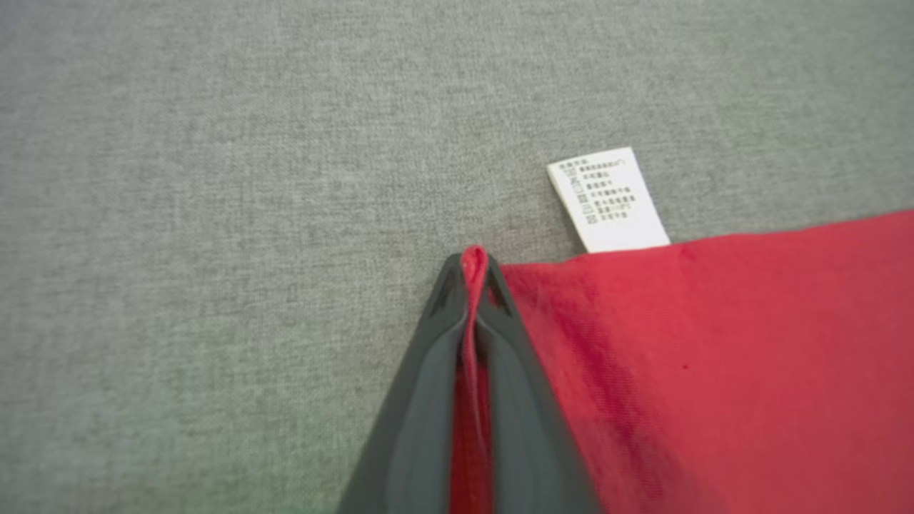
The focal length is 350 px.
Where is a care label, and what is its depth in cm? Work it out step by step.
Pixel: (609, 200)
Endpoints: (587, 155), (627, 249)
Span in the image = √((627 - 587)² + (249 - 155)²) = 102 px
True span ≈ 2.9 cm
Depth = focal length × true span / span in the image = 350 × 2.9 / 102 = 10.0 cm
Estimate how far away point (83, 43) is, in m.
0.104
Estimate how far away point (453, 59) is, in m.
0.107
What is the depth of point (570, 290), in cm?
9.0
